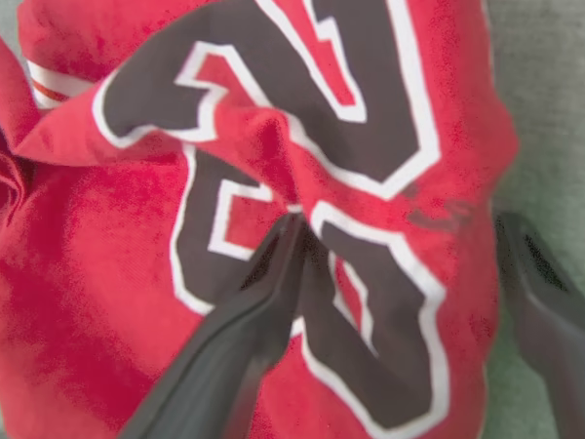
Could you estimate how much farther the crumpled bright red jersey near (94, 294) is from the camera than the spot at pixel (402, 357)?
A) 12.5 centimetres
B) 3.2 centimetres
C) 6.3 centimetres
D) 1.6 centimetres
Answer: C
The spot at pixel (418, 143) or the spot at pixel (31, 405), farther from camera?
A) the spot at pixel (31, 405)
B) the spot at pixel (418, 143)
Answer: A
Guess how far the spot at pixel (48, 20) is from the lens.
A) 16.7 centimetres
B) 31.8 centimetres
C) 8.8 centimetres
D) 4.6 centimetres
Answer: A
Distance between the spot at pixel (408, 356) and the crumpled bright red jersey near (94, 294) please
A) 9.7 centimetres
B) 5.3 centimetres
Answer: A
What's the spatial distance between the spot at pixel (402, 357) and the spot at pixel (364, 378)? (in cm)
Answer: 1.2 centimetres
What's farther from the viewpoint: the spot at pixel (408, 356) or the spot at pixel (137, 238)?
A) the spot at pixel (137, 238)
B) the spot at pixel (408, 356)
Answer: A
